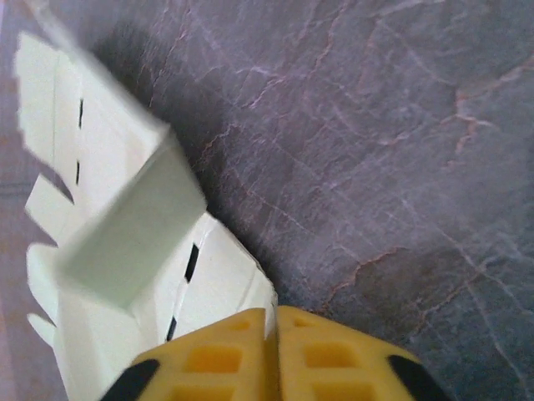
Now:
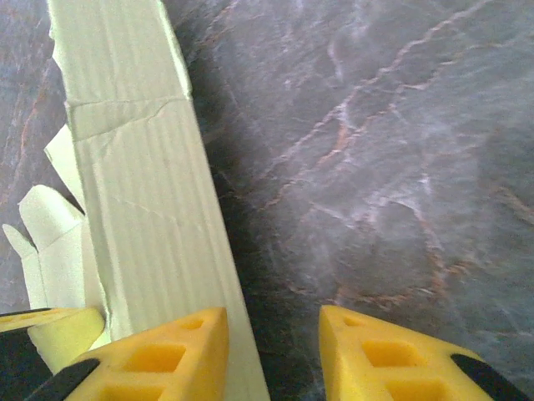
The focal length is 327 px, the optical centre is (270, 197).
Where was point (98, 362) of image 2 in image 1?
on the gripper
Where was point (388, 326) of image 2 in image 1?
on the gripper
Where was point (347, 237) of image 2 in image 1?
[443, 15]
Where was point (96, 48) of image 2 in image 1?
out of view
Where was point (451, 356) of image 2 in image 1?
on the gripper
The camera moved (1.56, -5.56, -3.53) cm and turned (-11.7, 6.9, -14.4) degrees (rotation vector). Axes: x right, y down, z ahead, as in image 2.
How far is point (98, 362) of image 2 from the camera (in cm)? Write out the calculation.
In image 1: it moves with the camera, so can't triangulate
Depth by eye: about 6.3 cm
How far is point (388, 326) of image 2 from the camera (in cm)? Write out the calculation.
In image 1: it moves with the camera, so can't triangulate
Depth by eye: about 7.6 cm
